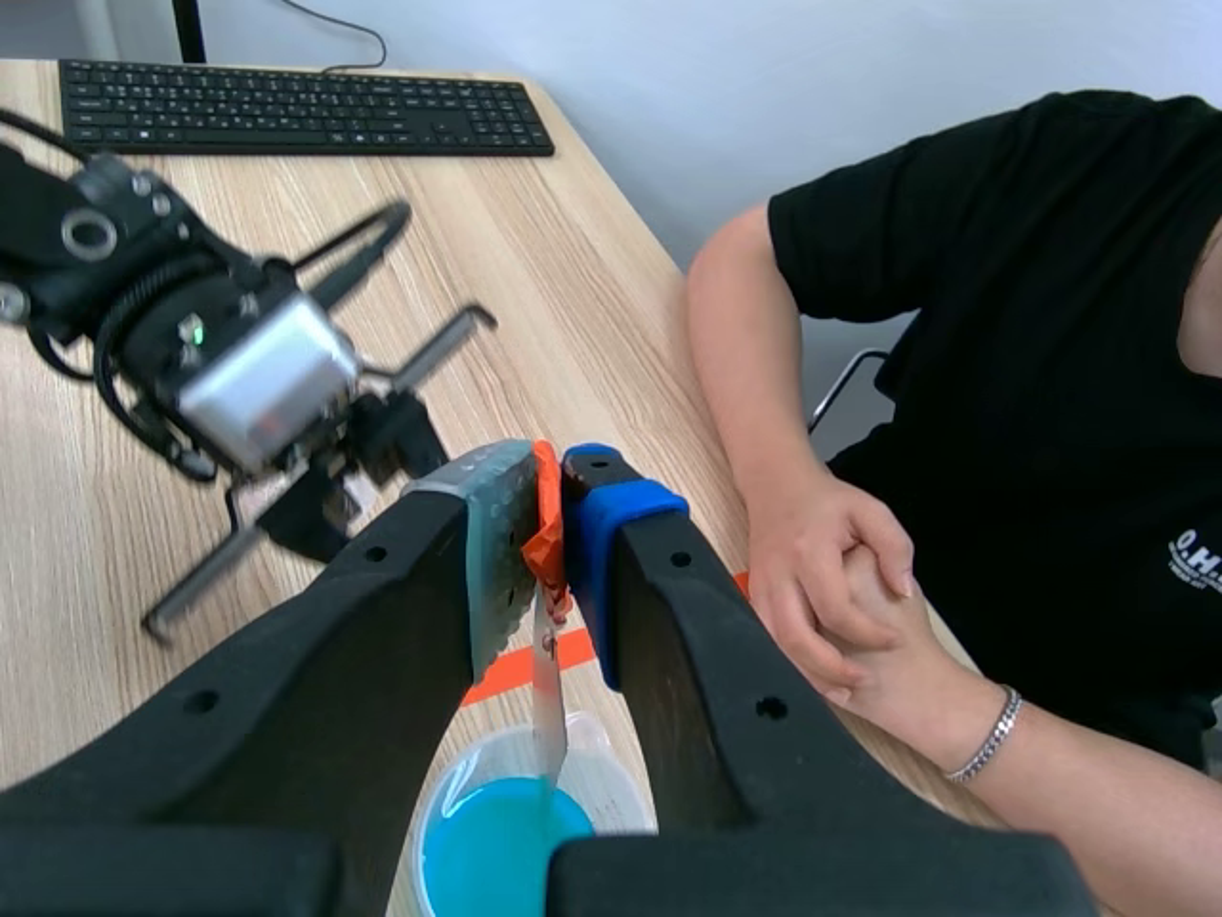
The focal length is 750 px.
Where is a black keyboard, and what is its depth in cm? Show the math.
Position in the image: (121, 106)
Edges: (61, 104), (542, 127)
Size in the image = sqrt((542 - 61)^2 + (127 - 104)^2) = 482 px
Real size: about 41.0 cm
Distance = focal length * real size / size in the image = 750 * 41.0 / 482 = 63.8 cm
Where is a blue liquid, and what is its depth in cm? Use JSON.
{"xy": [489, 851], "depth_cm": 34.0}
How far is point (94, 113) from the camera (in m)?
0.595
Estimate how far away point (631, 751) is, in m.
0.407
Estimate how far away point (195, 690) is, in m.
0.064
